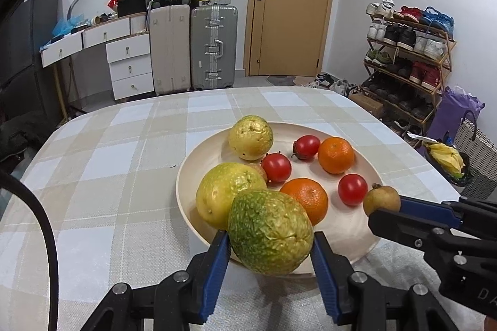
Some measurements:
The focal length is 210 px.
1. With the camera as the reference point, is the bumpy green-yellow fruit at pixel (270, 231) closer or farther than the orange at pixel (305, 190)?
closer
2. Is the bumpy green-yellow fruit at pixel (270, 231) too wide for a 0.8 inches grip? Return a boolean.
true
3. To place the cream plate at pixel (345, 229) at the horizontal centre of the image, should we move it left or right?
left
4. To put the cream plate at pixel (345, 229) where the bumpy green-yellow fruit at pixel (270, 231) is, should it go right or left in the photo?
left
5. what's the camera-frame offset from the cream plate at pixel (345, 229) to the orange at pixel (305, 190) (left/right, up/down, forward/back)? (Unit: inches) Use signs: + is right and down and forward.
(-1.6, -1.4, -0.8)
